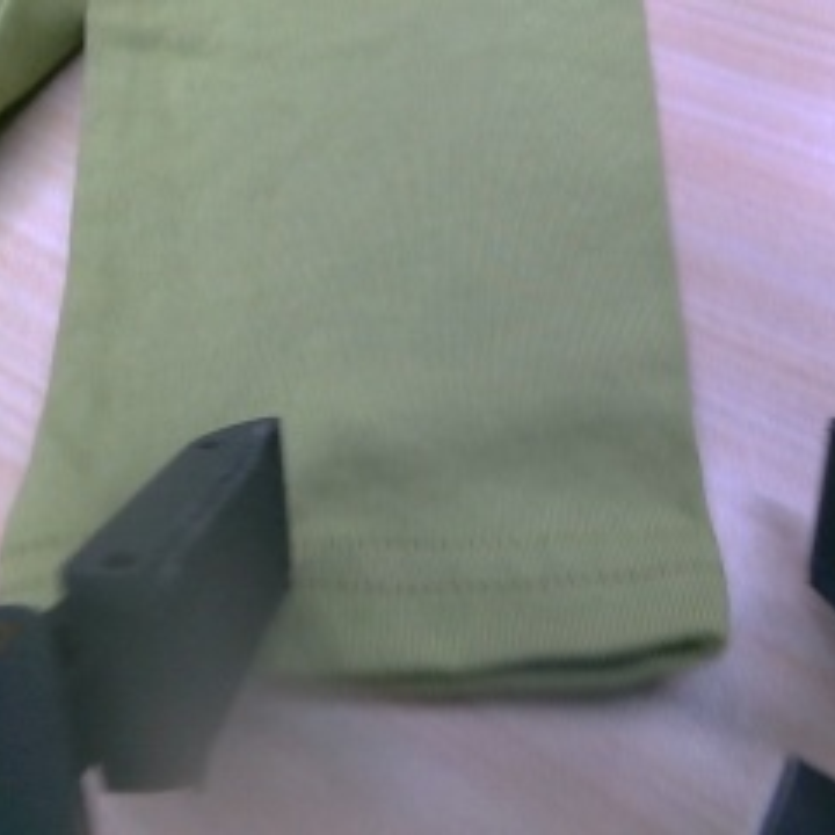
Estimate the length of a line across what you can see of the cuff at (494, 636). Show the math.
Physical size ≈ 2.0 cm
Opposite edges: (490, 545), (497, 691)
Size in the image = √((497 − 490)² + (691 − 545)²) = 146 px
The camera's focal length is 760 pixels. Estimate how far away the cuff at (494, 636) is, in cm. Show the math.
Distance = focal length × physical size ÷ size in the image = 760 × 2.0 ÷ 146 = 10.4 cm
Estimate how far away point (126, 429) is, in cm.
12.4
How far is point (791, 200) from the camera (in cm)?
13.7
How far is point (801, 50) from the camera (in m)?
0.154
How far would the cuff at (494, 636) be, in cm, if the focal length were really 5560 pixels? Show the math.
Distance = focal length × physical size ÷ size in the image = 5560 × 2.0 ÷ 146 = 76.2 cm
